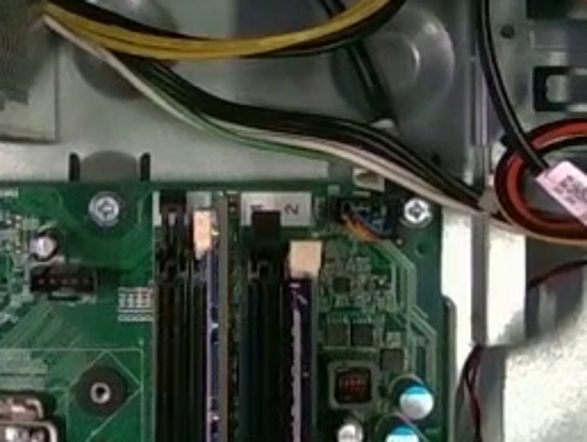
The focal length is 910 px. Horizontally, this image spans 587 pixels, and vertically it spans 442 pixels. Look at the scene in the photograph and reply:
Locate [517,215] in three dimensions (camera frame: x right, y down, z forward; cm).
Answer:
(4.7, -0.2, 19.9)

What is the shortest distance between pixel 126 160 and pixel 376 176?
6.0 cm

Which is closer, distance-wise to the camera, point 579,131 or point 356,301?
point 579,131

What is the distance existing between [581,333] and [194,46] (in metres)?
0.125

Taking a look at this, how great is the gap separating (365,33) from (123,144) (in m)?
0.067

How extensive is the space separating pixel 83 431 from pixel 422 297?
3.37 inches

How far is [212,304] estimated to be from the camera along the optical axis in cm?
19.4

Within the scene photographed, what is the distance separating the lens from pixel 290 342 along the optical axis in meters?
0.206

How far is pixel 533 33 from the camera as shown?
223mm

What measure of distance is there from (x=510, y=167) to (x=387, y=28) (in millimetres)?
51

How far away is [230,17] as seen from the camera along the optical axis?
0.219 metres

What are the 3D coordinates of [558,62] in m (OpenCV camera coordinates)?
(0.063, -0.038, 0.224)

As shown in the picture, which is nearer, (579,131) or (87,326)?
(579,131)

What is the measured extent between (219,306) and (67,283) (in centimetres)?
3.7

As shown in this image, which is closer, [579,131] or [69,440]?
[579,131]

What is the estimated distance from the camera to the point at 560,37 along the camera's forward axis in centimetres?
22.3

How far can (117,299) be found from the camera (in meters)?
0.210

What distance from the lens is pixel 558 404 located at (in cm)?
24.0

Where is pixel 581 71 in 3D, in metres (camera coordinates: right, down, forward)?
(0.068, -0.036, 0.225)

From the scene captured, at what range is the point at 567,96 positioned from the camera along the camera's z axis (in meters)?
0.225

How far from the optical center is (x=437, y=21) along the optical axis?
0.223 metres
